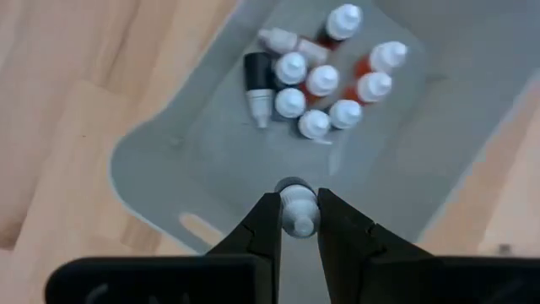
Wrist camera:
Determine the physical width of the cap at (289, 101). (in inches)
Looks like 0.8 in.
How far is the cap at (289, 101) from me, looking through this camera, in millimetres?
The depth is 174 mm.
